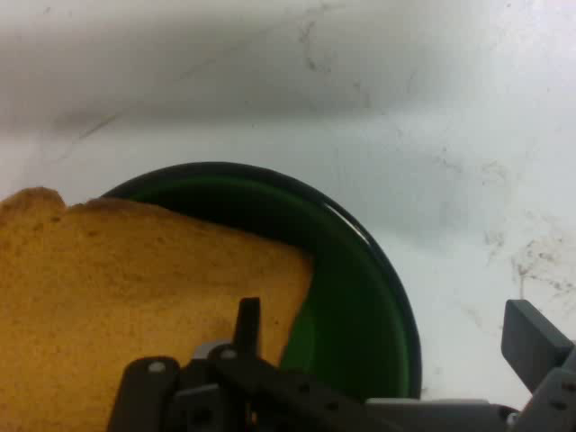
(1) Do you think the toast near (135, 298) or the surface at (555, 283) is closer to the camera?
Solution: The toast near (135, 298).
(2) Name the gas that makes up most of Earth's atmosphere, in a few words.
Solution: Nitrogen
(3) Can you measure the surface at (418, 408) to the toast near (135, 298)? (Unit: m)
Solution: 0.132 m.
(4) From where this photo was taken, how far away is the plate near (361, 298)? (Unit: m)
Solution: 0.225 m.
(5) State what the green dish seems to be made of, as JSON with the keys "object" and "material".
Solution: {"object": "green dish", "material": "glazed ceramic or glossy plastic"}
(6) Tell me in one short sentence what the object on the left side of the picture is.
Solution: It is a slice of bread that looks golden brown, like toast.
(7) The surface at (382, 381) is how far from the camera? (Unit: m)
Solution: 0.225 m.
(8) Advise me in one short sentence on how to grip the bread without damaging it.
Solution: Close on it gently by its edges, since squeezing hard could crush or break it.
